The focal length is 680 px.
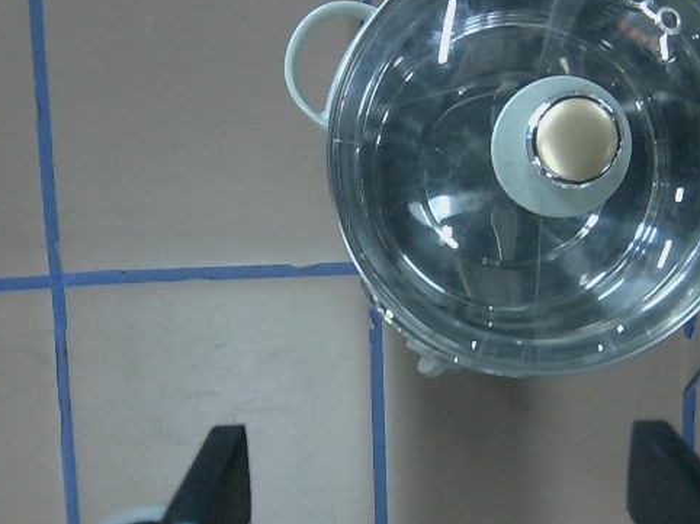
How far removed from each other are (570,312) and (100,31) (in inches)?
15.20

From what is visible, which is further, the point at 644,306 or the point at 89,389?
the point at 89,389

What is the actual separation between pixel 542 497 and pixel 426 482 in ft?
0.298

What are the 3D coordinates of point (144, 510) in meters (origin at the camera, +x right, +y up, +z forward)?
(-0.158, -0.192, 0.529)

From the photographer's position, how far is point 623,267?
420 mm

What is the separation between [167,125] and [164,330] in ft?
0.499

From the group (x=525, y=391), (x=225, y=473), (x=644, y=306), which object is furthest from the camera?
(x=525, y=391)

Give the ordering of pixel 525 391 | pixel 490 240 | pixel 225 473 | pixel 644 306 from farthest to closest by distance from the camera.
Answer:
pixel 525 391
pixel 490 240
pixel 644 306
pixel 225 473

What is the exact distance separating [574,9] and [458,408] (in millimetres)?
290

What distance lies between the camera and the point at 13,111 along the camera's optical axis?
20.29 inches

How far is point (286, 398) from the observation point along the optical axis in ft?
1.704

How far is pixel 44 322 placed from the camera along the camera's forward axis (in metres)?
0.524

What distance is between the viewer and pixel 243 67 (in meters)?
0.505

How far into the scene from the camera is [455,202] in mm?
459

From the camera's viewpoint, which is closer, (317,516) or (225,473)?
(225,473)

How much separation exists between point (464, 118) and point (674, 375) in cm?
25.4

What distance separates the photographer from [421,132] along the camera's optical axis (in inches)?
17.95

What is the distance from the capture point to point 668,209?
1.337ft

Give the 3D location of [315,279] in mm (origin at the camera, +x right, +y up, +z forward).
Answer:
(-25, -13, 512)

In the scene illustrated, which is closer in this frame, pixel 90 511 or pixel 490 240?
pixel 490 240

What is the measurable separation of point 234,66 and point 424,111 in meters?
0.151

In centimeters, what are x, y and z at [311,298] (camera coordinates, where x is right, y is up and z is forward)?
(-2.9, -2.7, 51.3)

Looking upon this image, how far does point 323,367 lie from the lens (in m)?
0.516
